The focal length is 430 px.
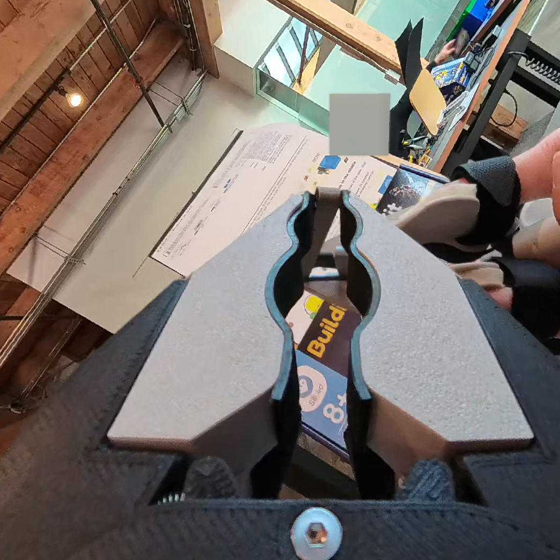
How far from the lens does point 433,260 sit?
9.7cm

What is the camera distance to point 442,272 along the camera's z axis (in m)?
0.094

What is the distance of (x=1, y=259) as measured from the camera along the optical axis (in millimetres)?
4116

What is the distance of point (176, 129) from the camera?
15.884 ft

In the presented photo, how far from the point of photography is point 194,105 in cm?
489.0

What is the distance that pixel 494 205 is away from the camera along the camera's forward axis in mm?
169

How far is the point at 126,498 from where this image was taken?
0.208 feet

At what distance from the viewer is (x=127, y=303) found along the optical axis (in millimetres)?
4751
